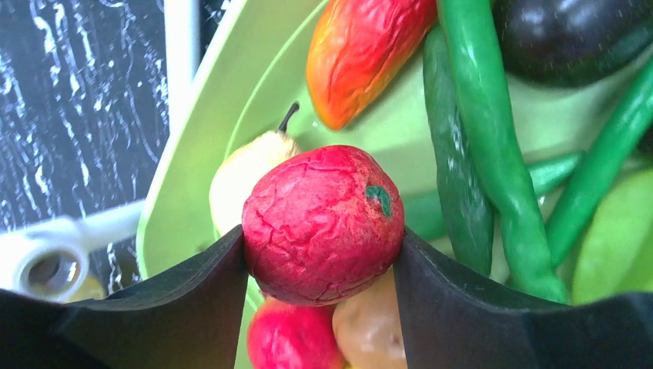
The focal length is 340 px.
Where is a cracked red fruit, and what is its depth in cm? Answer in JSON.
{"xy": [323, 223], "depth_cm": 11.5}
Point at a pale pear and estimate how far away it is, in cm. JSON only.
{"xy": [239, 173], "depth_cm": 20.5}
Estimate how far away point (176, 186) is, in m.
0.23
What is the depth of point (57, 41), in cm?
38.7
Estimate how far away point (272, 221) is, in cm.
11.9
